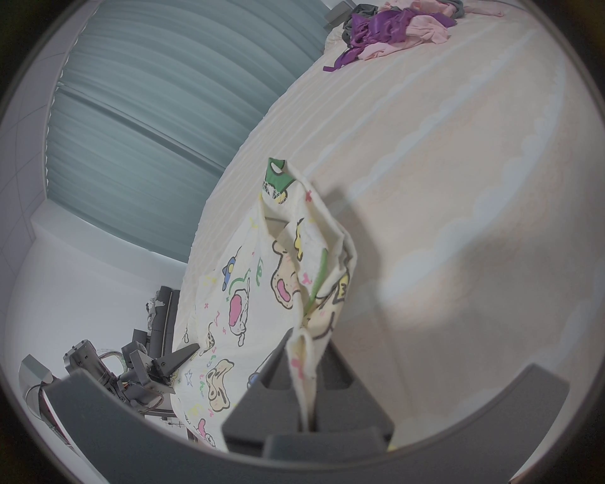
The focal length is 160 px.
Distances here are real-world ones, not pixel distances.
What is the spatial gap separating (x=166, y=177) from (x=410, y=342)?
193.9 cm

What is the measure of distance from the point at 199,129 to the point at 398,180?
1611mm

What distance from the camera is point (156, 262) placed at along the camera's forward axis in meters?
1.758

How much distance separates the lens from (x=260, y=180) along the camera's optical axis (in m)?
0.318

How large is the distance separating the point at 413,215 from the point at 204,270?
1.586 ft

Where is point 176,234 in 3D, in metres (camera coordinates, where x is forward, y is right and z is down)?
(1.738, -1.570, -0.098)

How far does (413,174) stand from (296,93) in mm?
672

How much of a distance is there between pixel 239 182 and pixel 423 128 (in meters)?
0.490

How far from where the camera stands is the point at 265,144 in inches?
17.00

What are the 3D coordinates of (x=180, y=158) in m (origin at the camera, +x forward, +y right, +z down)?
(1.174, -1.114, -0.767)

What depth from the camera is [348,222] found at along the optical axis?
0.389 feet

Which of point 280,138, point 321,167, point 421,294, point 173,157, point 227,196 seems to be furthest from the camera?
point 173,157

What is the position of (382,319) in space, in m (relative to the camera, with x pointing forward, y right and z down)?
(0.077, 0.043, 0.041)

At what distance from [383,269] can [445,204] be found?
2.03 inches

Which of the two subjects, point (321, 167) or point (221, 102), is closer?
point (321, 167)

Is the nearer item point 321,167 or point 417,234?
point 417,234

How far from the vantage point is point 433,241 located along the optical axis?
72 millimetres

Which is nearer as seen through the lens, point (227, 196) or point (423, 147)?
point (423, 147)

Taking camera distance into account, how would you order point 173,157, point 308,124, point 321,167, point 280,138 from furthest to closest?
point 173,157 → point 280,138 → point 308,124 → point 321,167

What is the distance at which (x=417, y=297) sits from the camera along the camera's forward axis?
0.225 feet

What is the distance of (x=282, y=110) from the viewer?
0.525m

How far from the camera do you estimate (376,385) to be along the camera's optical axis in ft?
0.205

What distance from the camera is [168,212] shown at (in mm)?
1502
